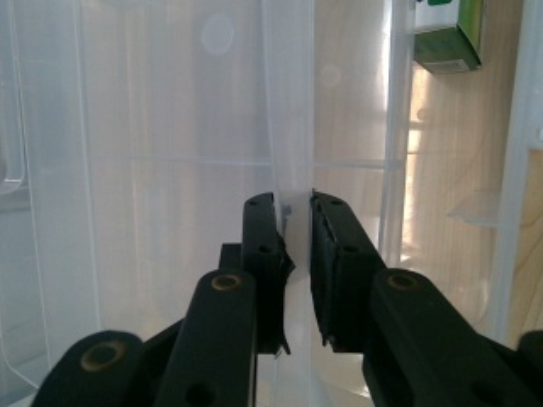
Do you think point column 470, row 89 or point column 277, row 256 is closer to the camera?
Should be point column 277, row 256.
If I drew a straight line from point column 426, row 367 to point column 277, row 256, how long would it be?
I'd say 36 mm.
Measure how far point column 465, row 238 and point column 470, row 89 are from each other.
~89 mm
